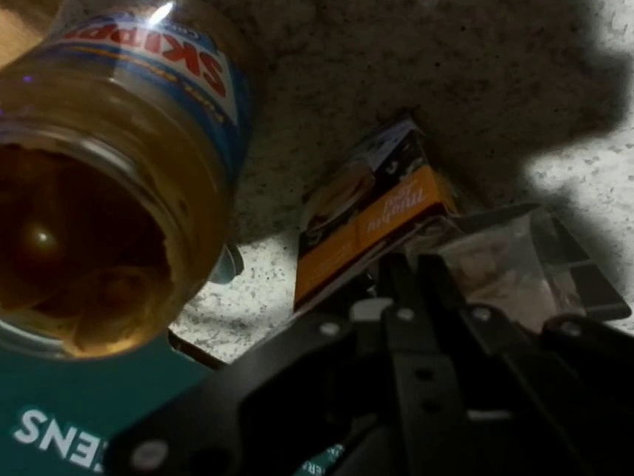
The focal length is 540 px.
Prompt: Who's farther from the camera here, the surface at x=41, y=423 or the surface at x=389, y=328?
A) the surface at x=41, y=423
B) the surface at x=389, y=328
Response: A)

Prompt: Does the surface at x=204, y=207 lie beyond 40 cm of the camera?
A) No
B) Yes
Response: A)

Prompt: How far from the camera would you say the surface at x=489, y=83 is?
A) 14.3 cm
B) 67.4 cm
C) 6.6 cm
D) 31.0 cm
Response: D)

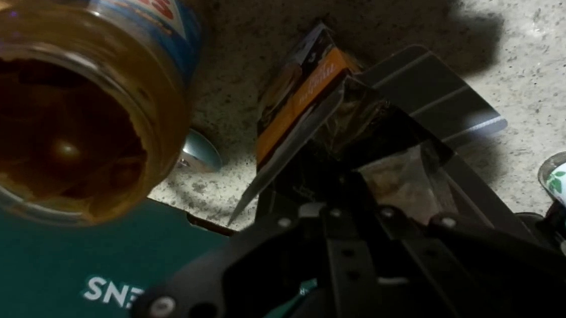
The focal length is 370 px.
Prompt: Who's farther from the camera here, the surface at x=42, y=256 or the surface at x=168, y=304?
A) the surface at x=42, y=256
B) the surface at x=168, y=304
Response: A)

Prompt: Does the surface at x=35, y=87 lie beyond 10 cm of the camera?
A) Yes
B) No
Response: A)

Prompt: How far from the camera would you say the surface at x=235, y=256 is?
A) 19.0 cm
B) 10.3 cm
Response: B)

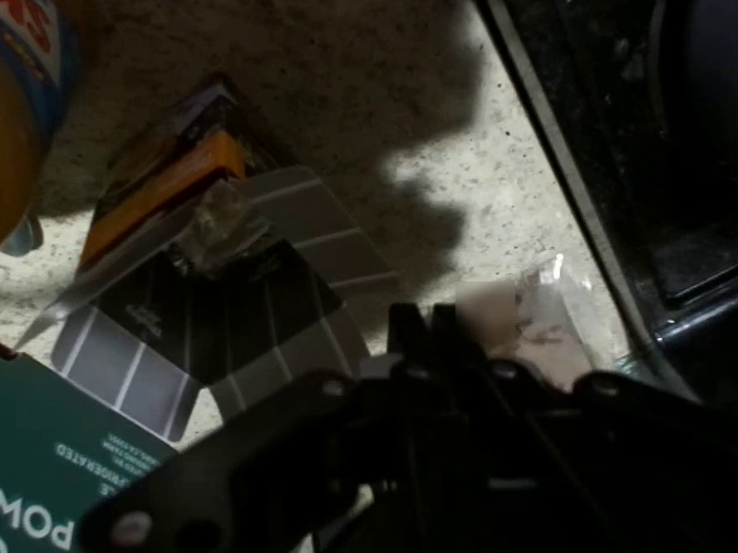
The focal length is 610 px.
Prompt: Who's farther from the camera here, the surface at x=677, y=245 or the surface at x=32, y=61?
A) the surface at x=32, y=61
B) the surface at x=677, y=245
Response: B)

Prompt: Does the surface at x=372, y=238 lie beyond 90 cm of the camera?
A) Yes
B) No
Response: B)

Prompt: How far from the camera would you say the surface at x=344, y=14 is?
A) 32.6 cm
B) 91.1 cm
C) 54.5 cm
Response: A)

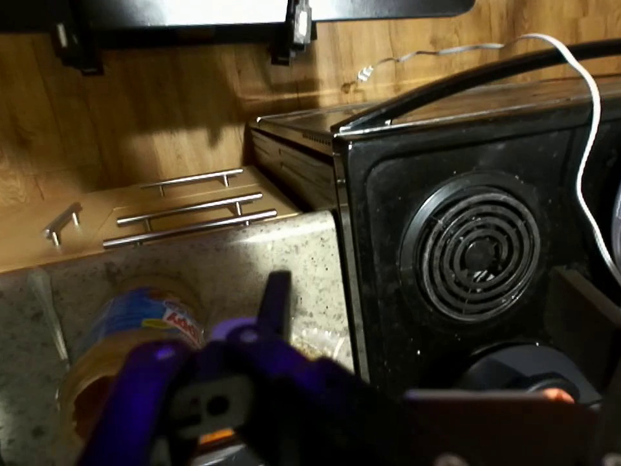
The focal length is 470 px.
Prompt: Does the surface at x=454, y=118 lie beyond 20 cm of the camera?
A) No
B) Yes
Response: B)

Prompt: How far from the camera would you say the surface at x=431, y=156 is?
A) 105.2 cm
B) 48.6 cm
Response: B)

